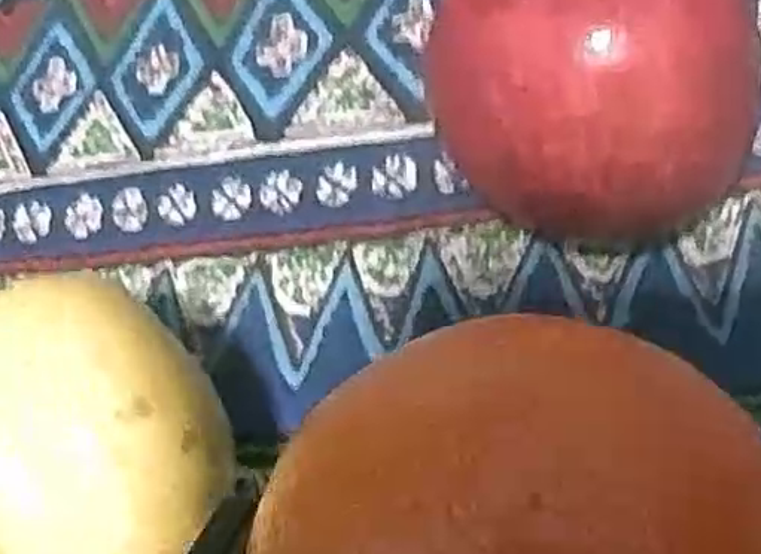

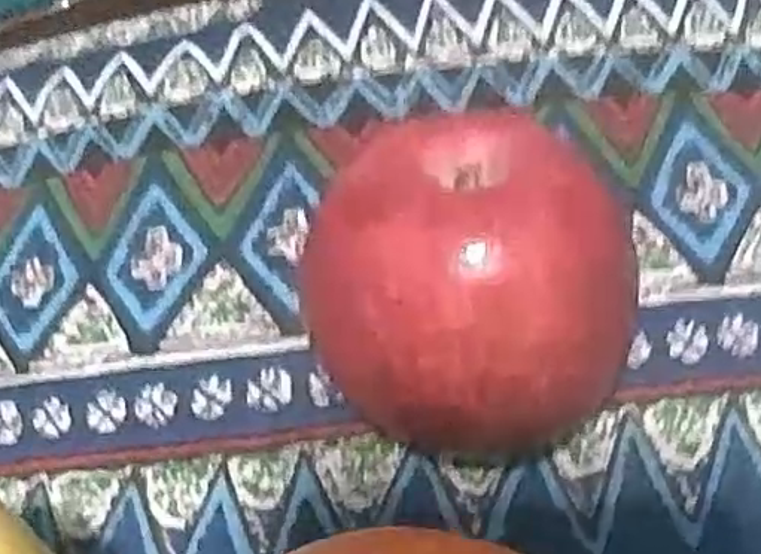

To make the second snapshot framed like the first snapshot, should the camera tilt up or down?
Down
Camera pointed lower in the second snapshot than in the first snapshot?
No
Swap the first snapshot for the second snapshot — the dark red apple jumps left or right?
Left
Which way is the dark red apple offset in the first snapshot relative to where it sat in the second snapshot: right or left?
Right
